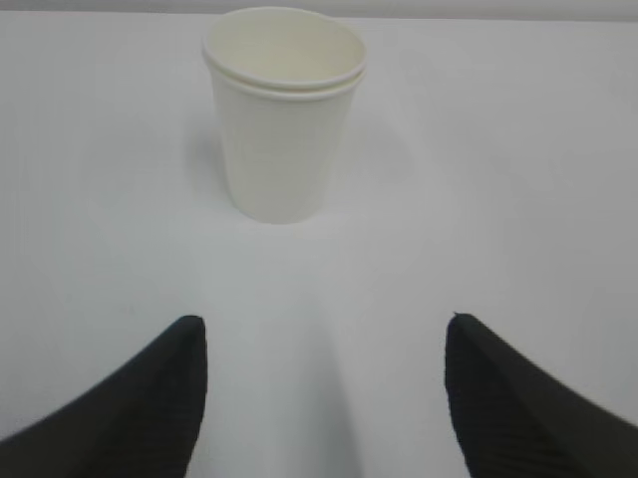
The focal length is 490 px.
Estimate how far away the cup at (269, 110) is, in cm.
22.3
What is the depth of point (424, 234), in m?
0.263
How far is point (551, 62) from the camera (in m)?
0.432
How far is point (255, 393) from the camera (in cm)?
19.0
